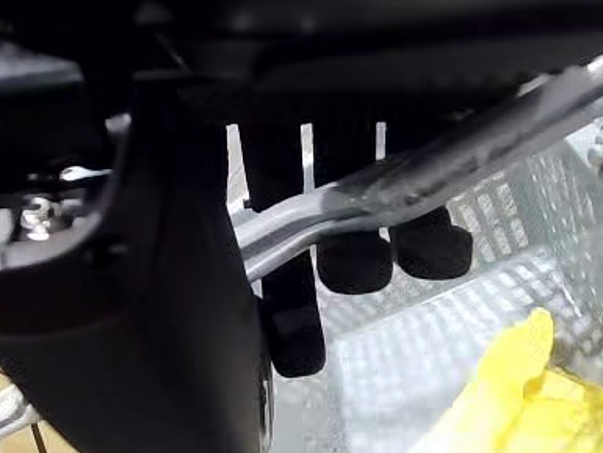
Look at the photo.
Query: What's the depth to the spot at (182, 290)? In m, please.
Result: About 0.062m.
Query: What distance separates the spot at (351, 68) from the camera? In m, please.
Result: About 0.054m.
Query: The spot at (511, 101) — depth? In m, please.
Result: About 0.073m.
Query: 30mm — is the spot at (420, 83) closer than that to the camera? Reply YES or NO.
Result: NO.
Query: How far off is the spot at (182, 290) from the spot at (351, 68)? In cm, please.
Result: About 3.5cm.
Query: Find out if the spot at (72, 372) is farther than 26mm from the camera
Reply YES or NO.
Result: YES.
